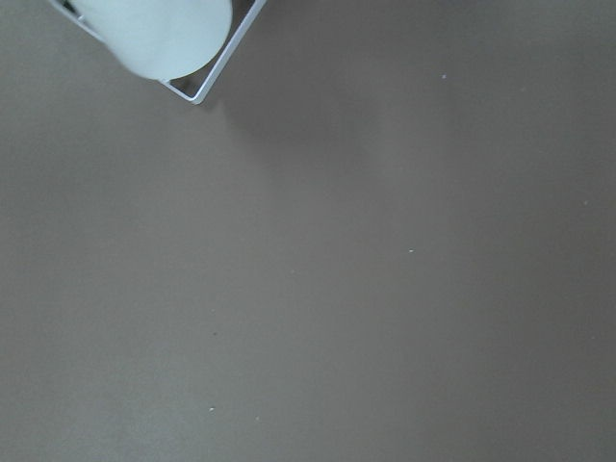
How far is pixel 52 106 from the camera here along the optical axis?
0.345 m

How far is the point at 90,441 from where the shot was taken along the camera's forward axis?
0.367 metres

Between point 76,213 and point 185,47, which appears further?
point 76,213

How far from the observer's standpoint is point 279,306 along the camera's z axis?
35.3 centimetres

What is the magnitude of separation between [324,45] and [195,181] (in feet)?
0.464

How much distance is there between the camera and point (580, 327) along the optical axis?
34.6 cm

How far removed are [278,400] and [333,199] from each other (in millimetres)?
167

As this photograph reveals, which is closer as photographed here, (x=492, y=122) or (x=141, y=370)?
(x=492, y=122)

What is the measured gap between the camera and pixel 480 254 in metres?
0.344

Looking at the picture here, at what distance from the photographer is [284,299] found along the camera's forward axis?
1.155ft

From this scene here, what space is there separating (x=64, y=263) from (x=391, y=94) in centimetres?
28.6

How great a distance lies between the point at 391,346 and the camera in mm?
352

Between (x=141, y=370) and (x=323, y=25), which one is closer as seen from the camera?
(x=323, y=25)

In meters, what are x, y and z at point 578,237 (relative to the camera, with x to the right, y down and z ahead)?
(0.206, 0.003, 0.341)

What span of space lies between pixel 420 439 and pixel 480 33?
317 mm

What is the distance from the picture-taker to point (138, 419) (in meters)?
0.364

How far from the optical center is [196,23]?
0.767 feet

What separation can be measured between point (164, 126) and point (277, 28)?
0.113 metres

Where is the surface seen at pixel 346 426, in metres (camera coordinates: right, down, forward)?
(0.031, 0.155, 0.359)

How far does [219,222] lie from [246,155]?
0.056 m

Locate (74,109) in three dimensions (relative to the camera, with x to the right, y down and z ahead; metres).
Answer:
(-0.180, -0.096, 0.344)
